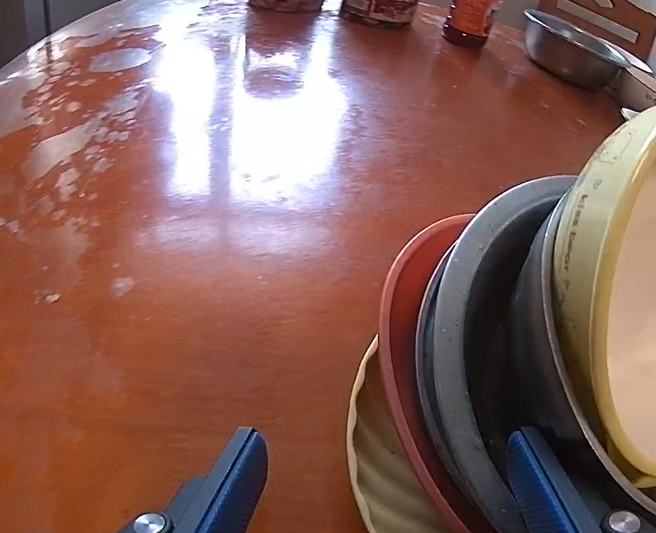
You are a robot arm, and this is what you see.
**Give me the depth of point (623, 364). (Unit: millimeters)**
101 millimeters

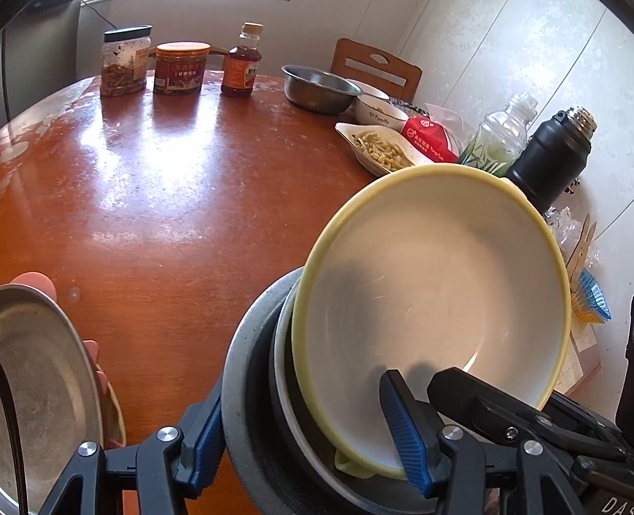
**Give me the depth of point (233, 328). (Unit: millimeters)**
198 millimeters

